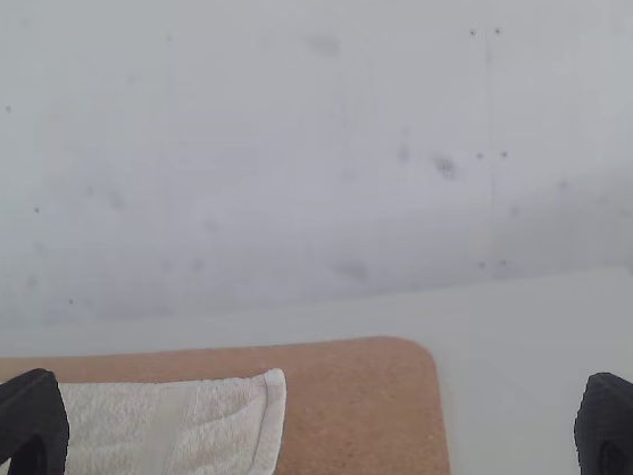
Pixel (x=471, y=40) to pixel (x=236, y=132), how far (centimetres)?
30.0
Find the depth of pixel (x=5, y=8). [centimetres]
65.9
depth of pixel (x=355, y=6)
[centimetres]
65.9
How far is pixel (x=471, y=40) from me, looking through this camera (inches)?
26.4
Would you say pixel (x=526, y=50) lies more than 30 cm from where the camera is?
Yes
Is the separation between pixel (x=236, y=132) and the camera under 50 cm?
No
